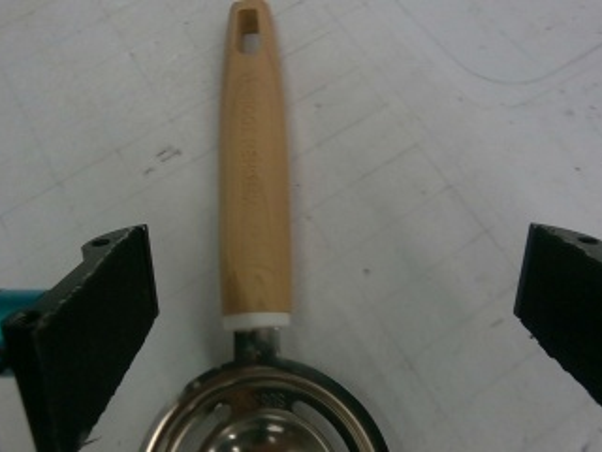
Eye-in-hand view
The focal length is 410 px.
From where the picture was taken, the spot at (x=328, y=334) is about 12.8 cm away.
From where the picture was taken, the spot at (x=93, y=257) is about 7.5 cm away.
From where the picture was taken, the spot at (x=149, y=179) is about 14.3 cm away.
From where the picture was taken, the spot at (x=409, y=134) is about 14.6 cm away.
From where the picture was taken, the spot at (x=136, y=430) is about 12.0 cm away.
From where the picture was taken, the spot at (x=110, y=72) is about 15.6 cm away.
